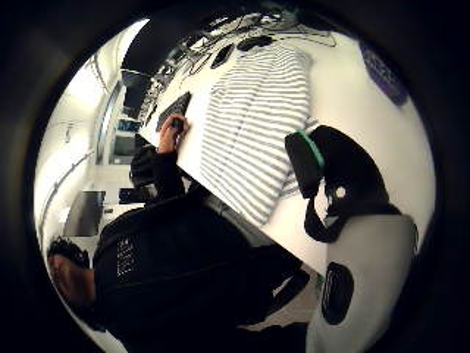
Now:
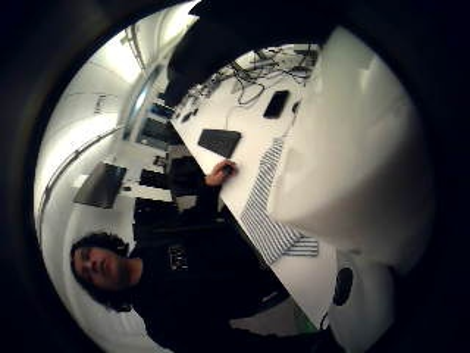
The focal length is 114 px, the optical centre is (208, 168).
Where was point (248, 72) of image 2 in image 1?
[198, 51]
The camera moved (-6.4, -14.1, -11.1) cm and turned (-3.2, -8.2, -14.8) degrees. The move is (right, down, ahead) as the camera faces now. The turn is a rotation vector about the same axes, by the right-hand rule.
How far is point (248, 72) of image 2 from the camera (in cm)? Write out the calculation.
In image 1: (198, 51)
Lens distortion: too large to triangulate
Estimated depth ~ 54.1 cm
